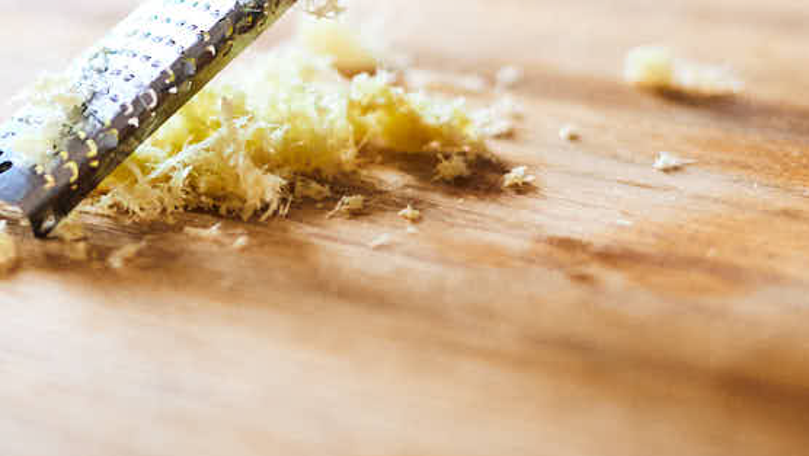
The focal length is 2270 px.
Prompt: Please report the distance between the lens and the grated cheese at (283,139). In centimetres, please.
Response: 38.4

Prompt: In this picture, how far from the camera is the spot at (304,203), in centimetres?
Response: 37.3

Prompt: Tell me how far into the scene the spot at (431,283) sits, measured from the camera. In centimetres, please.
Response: 34.4

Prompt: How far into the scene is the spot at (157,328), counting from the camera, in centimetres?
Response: 33.2

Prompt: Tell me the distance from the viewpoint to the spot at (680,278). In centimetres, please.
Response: 34.4

